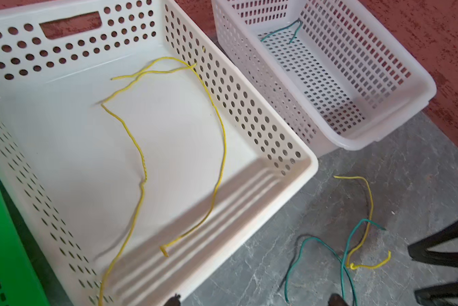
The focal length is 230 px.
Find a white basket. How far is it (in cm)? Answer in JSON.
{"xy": [38, 119], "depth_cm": 28.4}
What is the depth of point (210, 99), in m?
0.361
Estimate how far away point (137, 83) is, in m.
0.345
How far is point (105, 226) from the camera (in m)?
0.257
